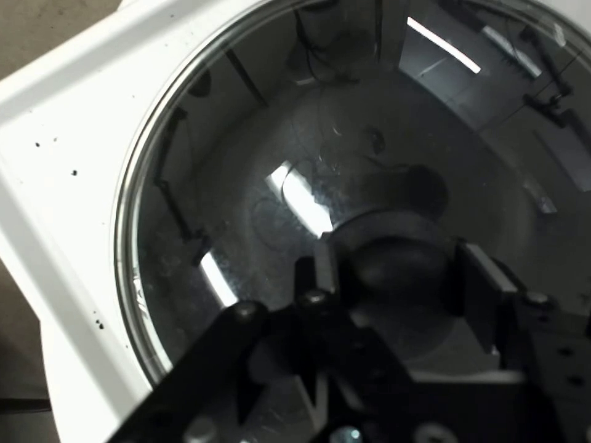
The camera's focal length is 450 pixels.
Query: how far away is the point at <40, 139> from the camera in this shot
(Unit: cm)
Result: roughly 34.7 centimeters
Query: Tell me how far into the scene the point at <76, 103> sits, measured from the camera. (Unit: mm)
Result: roughly 337 millimeters
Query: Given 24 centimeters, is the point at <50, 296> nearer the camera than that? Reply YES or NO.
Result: NO
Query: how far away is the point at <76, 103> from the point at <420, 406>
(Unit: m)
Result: roughly 0.338 meters
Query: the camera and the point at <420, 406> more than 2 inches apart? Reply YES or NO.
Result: YES
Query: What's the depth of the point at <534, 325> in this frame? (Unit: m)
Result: roughly 0.109 meters
